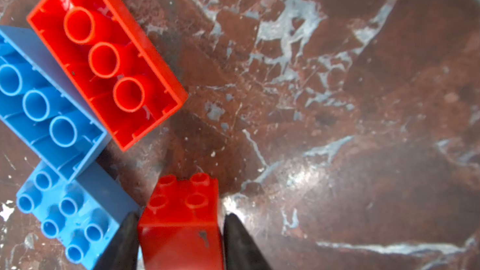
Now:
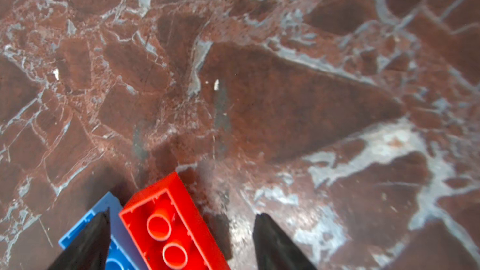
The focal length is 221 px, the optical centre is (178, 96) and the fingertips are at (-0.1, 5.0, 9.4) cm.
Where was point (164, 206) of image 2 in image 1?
out of view
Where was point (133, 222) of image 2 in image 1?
[47, 27]
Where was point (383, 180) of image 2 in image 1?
out of view
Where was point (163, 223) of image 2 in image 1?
[86, 18]
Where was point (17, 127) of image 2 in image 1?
out of view
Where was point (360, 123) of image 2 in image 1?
out of view
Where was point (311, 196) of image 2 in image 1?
out of view
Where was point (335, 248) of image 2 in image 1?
[308, 36]
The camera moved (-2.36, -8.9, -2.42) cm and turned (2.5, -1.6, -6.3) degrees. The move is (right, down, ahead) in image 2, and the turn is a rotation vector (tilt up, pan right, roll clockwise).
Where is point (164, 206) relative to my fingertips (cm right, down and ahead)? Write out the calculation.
Same point in image 1: out of view, so can't triangulate
Estimated depth: about 11.3 cm
Right of the camera: about -0.7 cm
Down from the camera: about 5.3 cm
From the fingertips = (right, down, depth) - fingertips = (-0.7, 5.3, 11.3) - (-0.1, 5.0, 9.4) = (-0.6, 0.3, 1.9) cm
Would closing now pinch that exact spot? no
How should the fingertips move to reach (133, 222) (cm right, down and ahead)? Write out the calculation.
Same point in image 1: (47, 27)
Lens distortion: small
Corrected for the turn = (47, 27) rotated by (-2.5, 1.6, 6.3) degrees = (64, 25)
Shift in y = 25 - 222 = -197 px
Pixels from centre = 25 - 96 = -71 px
Depth = (focal length * move down - pixels from centre * move ahead) / shift = (221 * (-8.9) - (-71) * (-2.42)) / (-197) = (-1966.9 - 171.82) / (-197) = -2138.72 / (-197) = 10.9 cm
Right of the camera: about -2.2 cm
Down from the camera: about 5.8 cm
From the fingertips = (right, down, depth) - fingertips = (-2.2, 5.8, 10.9) - (-0.1, 5.0, 9.4) = (-2.1, 0.8, 1.5) cm
Would closing now pinch that exact spot? maybe
